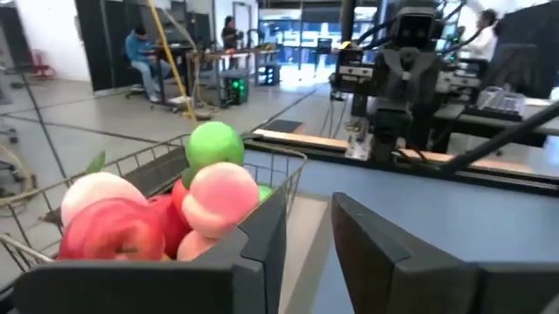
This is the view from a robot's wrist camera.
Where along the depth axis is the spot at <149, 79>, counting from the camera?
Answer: 444.4 cm
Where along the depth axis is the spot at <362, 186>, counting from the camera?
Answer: 58.7 cm
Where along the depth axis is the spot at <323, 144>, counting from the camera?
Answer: 76.2 cm
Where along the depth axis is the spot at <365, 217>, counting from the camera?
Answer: 8.2 cm
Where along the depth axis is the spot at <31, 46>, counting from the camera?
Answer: 482.3 cm
